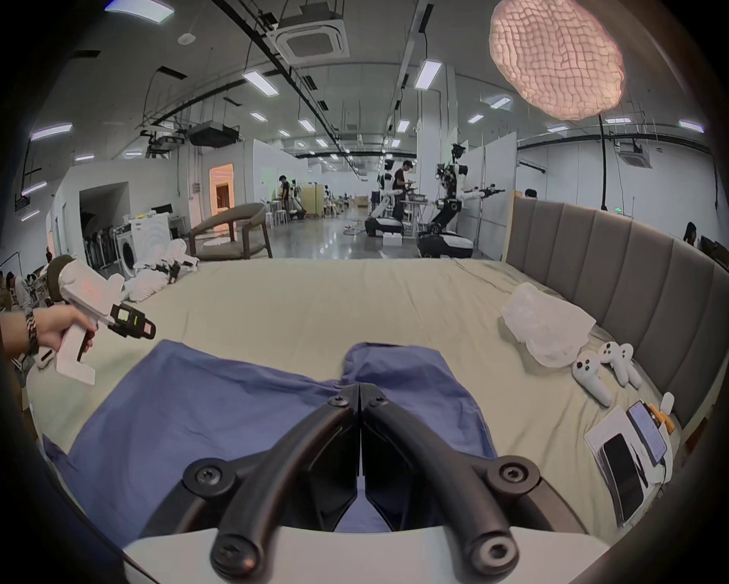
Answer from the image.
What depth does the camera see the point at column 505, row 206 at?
Approximately 2.21 m.
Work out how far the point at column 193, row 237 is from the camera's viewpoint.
Approximately 1.29 m.
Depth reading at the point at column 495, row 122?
Approximately 5.10 m.
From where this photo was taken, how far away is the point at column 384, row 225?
Approximately 3.81 m.
